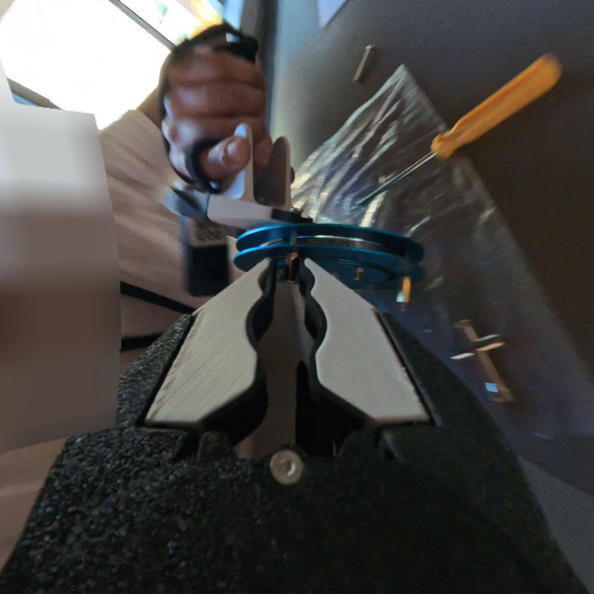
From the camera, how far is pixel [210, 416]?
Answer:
0.065 m.
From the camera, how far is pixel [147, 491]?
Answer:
0.049 m.
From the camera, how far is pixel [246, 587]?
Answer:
0.040 m.
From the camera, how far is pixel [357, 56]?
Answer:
0.320 m.
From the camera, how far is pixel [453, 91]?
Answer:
0.219 m.
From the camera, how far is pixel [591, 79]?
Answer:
0.159 m.
